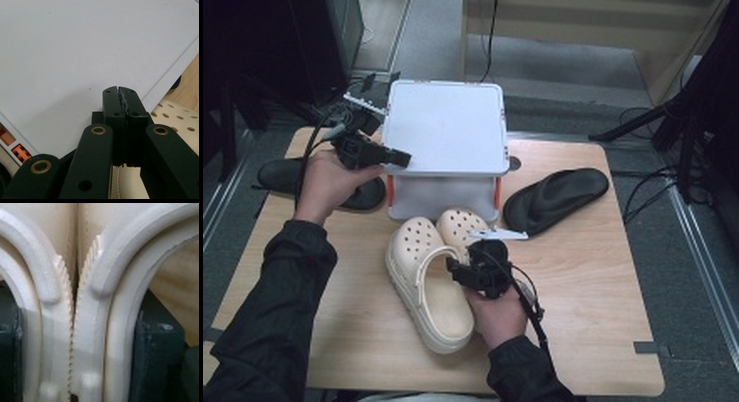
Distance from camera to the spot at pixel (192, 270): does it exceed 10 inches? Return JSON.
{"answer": false}
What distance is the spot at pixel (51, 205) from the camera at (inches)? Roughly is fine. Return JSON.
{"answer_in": 4}
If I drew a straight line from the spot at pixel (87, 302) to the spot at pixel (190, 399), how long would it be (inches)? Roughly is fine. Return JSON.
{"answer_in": 1}
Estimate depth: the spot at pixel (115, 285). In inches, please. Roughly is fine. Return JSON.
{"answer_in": 3}
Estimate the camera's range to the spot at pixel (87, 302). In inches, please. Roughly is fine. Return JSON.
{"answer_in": 3}
